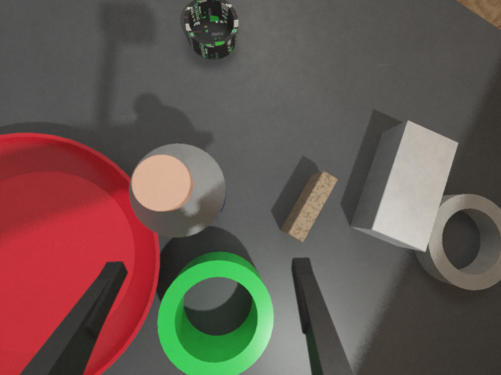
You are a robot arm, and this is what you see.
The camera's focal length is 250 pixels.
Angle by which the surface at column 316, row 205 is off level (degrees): 0
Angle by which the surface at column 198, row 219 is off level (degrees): 56
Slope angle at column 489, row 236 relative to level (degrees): 90
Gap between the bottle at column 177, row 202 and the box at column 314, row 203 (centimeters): 7.1
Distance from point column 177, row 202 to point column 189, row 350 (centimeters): 17.3
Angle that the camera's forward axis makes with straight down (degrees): 8
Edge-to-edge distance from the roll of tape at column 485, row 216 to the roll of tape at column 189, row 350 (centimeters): 19.1
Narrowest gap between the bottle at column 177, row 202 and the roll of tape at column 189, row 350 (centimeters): 3.1
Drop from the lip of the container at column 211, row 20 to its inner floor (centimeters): 2.3
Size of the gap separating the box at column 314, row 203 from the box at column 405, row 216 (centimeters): 4.8
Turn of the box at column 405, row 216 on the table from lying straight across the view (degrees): 68
